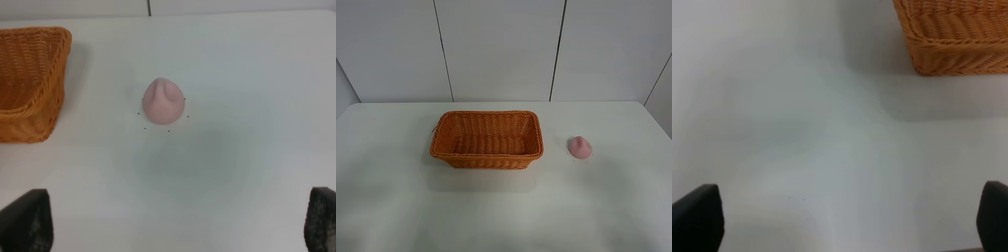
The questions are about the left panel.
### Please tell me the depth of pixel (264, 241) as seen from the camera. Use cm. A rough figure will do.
The camera is 38 cm from pixel (264, 241).

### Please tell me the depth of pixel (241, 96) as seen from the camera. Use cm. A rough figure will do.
The camera is 53 cm from pixel (241, 96).

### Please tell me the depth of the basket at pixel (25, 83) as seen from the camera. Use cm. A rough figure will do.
The camera is 57 cm from the basket at pixel (25, 83).

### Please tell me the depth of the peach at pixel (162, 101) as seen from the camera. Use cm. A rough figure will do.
The camera is 48 cm from the peach at pixel (162, 101).

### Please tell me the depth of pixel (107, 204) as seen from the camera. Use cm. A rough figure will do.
The camera is 41 cm from pixel (107, 204).

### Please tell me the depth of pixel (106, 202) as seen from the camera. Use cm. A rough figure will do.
The camera is 42 cm from pixel (106, 202).

